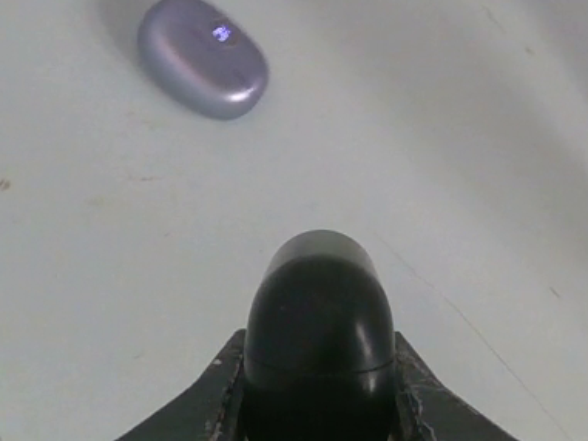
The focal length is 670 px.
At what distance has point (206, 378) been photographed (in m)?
0.113

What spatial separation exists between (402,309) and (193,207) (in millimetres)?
119

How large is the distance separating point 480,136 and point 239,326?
0.208 meters

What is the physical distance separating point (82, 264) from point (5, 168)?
49 millimetres

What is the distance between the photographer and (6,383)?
0.248 m

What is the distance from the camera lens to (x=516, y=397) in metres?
0.355

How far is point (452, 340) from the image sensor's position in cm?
34.8

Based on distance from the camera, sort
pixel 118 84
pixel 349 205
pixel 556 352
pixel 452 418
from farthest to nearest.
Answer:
1. pixel 556 352
2. pixel 349 205
3. pixel 118 84
4. pixel 452 418

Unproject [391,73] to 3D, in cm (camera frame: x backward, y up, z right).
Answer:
(-39.5, 8.6, 5.8)

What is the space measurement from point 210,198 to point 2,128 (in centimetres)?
9.1

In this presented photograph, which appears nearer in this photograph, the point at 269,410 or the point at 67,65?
the point at 269,410

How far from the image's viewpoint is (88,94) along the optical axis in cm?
30.4

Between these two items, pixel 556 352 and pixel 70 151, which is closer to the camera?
pixel 70 151

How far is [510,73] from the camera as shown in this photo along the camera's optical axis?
17.67 inches

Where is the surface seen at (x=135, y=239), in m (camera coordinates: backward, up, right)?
(-0.289, -0.009, -0.068)

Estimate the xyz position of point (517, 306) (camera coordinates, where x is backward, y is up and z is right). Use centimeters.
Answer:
(-37.9, -5.0, 13.1)

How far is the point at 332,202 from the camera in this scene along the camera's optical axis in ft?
1.129

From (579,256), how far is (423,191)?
125 mm

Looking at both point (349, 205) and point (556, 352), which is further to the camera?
point (556, 352)

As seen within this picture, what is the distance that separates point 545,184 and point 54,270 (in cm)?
30.6

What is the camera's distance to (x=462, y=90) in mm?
419

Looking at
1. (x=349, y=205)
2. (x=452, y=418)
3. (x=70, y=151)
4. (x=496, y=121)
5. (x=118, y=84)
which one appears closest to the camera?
(x=452, y=418)

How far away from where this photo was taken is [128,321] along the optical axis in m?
0.276
